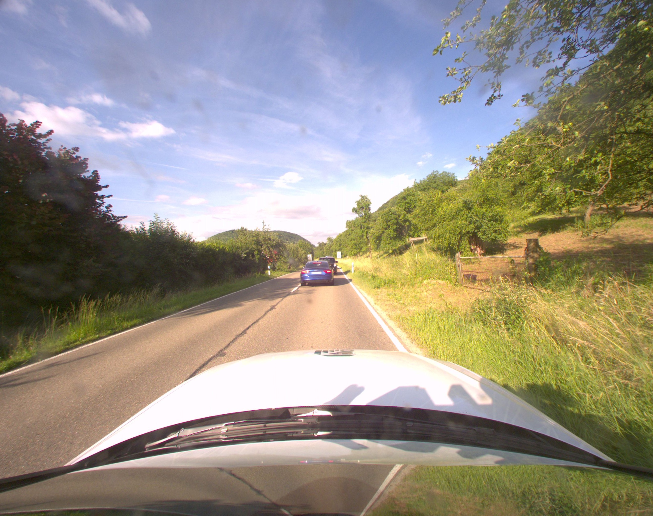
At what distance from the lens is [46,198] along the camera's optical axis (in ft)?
22.4

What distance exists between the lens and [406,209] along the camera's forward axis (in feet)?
99.5

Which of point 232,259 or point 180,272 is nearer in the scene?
point 180,272

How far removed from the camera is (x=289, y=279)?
61.6 feet

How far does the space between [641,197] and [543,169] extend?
2.74 meters

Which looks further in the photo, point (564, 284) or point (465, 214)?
point (465, 214)

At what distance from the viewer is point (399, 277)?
12827 mm

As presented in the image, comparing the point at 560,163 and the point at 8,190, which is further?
the point at 8,190

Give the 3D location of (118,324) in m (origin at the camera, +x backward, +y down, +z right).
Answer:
(-5.97, 1.63, -5.20)

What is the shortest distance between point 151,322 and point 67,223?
13.5 feet

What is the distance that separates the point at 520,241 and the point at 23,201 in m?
25.0

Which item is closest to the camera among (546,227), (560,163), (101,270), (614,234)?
(560,163)

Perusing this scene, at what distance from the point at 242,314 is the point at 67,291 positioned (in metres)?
7.50

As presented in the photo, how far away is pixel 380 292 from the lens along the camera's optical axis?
9.76 metres

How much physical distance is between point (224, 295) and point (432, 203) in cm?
1399

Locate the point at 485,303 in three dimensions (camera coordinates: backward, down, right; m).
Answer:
(-5.09, 0.96, 3.22)

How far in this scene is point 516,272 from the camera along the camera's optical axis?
6.75 m

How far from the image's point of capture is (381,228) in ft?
103

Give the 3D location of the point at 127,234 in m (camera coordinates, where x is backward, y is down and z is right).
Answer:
(-11.83, -1.06, -9.88)

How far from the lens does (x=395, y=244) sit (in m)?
30.0

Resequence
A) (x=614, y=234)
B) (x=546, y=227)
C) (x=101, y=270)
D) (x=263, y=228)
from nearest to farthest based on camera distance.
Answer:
(x=101, y=270), (x=614, y=234), (x=546, y=227), (x=263, y=228)

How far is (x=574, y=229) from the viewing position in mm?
16447

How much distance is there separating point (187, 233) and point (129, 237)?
3912 millimetres
